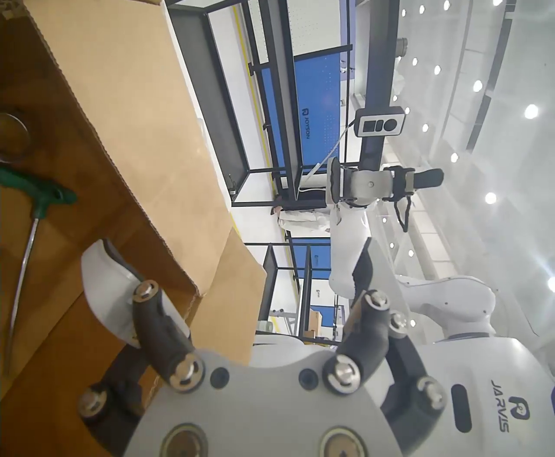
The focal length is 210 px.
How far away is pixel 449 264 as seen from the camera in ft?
14.484

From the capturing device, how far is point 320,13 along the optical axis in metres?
1.894

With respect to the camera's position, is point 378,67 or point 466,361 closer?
point 466,361

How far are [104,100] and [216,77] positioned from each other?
3.651ft

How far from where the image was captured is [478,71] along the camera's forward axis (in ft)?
11.142

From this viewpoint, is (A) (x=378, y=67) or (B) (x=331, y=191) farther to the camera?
(A) (x=378, y=67)

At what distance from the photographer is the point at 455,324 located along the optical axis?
1.412 ft

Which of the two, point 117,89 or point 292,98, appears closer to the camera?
point 117,89

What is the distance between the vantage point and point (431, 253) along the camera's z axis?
4.624 meters

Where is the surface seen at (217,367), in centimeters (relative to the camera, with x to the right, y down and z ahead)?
(-1.3, 3.8, 5.7)

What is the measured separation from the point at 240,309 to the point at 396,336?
0.220m

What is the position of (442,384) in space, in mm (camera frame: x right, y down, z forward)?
(307, 263, 330)

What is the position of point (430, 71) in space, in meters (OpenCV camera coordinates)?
(3.943, -3.851, 4.566)

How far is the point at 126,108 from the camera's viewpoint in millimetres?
119

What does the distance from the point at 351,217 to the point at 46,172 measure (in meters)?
0.477

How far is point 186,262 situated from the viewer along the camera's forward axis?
18.2 cm

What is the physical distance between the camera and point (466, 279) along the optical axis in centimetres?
44.6

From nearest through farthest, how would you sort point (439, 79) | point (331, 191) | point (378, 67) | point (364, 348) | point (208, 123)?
point (364, 348), point (331, 191), point (378, 67), point (208, 123), point (439, 79)

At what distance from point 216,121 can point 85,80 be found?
3.303 feet

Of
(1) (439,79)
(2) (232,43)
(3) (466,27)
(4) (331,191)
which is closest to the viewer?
(4) (331,191)

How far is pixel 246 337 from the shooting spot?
0.271 m

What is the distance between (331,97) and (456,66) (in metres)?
3.845

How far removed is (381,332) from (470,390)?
43.1 centimetres
